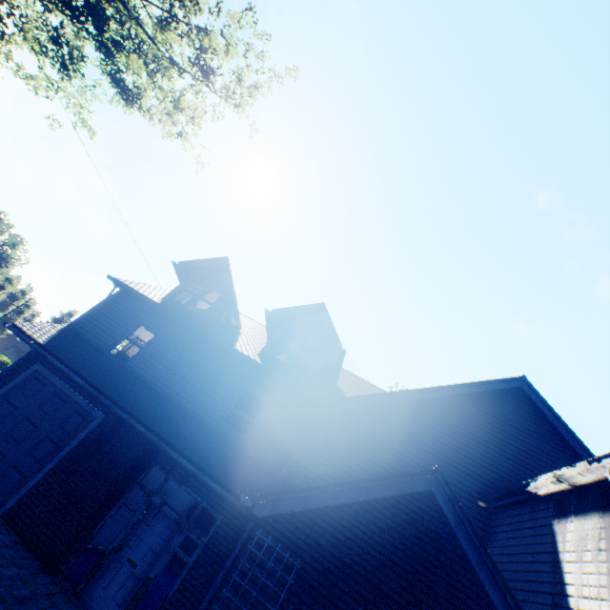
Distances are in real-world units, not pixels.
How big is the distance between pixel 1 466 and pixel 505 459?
1452cm

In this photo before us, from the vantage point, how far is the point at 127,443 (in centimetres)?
898

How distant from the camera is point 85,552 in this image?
370 inches

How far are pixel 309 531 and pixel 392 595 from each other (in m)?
1.69

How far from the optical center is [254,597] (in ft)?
17.1

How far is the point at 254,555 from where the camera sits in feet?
18.3

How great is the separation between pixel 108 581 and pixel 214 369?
18.6 feet

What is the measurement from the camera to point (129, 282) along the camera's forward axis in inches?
516

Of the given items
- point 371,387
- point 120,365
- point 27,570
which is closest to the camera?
point 27,570

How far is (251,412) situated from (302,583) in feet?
31.4

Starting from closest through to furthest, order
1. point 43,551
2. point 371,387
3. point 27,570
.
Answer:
point 27,570
point 43,551
point 371,387

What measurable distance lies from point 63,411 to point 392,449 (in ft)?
33.6

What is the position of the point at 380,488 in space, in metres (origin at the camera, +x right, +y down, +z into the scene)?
(1.47, 3.55, 5.90)

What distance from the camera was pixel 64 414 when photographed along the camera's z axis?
948 cm

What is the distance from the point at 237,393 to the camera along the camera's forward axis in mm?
10141

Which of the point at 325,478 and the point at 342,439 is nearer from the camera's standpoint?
the point at 325,478

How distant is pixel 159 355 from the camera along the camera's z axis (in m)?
10.9

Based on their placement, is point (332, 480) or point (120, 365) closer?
point (332, 480)

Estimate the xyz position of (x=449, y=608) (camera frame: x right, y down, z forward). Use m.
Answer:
(2.48, 5.22, 5.24)

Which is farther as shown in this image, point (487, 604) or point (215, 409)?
point (215, 409)

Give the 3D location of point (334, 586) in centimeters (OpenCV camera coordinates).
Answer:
(51, 494, 535)

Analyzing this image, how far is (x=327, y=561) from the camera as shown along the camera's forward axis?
555cm

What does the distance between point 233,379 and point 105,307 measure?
20.7 ft
